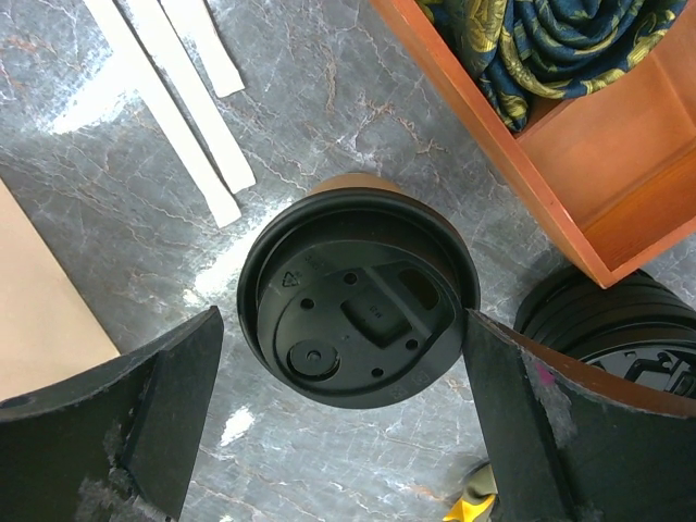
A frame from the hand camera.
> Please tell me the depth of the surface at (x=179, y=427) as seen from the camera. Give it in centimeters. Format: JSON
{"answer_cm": 11.2}
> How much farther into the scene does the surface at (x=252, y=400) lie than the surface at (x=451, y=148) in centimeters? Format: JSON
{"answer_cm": 7.1}
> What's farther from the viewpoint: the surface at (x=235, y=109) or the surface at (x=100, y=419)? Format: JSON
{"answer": "surface at (x=235, y=109)"}
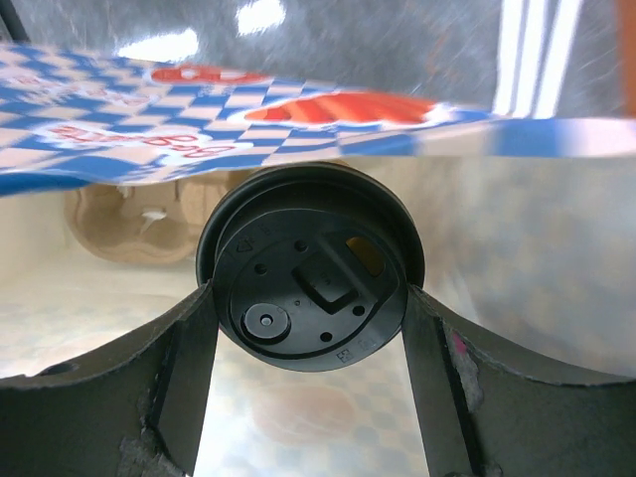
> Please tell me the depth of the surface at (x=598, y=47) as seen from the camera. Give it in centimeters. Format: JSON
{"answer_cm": 30.7}
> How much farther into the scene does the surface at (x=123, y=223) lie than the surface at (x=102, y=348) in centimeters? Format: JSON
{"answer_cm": 24.4}
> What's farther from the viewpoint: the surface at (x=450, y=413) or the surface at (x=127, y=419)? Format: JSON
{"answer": "surface at (x=450, y=413)"}
